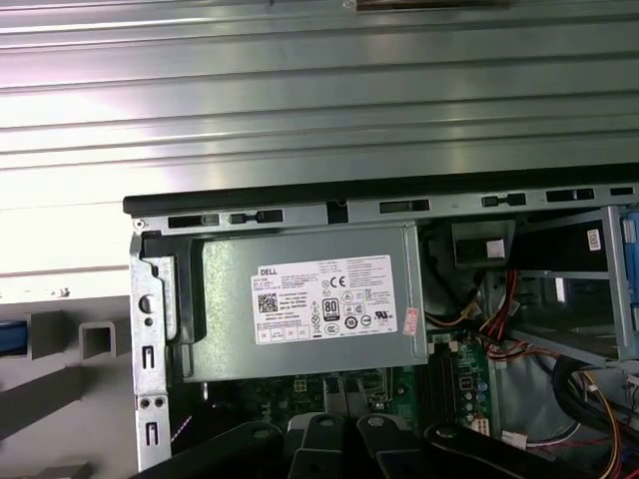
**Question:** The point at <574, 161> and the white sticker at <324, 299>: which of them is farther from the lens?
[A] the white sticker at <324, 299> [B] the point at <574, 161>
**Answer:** B

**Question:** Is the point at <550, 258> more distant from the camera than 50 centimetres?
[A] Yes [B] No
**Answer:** B

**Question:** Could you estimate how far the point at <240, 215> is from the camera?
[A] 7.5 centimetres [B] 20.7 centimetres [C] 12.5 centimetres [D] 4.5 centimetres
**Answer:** B

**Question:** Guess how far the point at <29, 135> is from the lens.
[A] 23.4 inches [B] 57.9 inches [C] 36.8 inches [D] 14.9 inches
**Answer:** D

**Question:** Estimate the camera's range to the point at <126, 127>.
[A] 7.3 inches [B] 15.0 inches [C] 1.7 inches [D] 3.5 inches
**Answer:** B

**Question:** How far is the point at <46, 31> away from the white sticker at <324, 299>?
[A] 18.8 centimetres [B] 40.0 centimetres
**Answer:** B

